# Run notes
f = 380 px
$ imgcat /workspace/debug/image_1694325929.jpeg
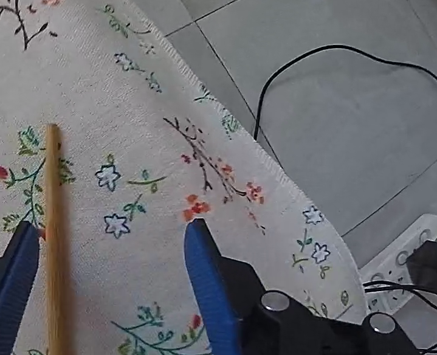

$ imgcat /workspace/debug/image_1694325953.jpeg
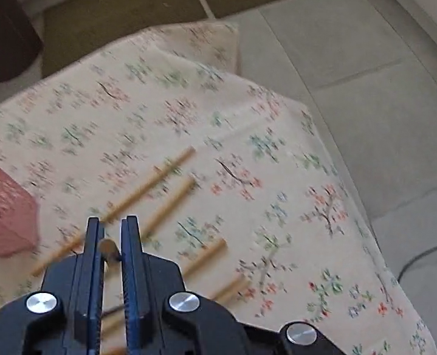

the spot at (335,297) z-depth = 13.2 inches
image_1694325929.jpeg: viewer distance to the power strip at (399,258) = 16.1 inches
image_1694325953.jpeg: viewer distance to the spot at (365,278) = 13.3 inches
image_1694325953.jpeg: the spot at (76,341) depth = 2.8 inches
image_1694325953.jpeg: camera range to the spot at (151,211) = 16.1 inches
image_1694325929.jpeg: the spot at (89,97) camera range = 5.3 inches
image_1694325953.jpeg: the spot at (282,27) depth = 34.4 inches
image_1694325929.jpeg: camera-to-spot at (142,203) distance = 5.3 inches
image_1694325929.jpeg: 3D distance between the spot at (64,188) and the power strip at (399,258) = 15.9 inches
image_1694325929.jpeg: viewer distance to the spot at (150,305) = 5.3 inches
